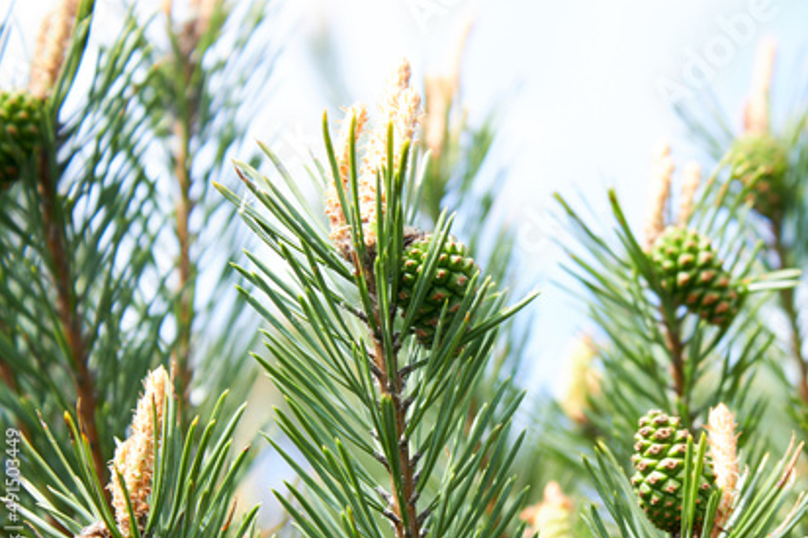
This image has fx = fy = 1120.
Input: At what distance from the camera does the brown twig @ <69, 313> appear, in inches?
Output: The brown twig @ <69, 313> lies at roughly 15.1 inches from the camera.
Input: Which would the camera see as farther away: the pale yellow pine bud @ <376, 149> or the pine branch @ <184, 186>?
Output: Out of the pale yellow pine bud @ <376, 149> and the pine branch @ <184, 186>, the one further from the camera is the pine branch.
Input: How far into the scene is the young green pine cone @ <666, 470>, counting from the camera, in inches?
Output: The image puts the young green pine cone @ <666, 470> at a depth of 11.7 inches.
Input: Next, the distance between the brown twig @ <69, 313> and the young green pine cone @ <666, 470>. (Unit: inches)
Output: The Euclidean distance from the brown twig @ <69, 313> to the young green pine cone @ <666, 470> measures 8.3 inches.
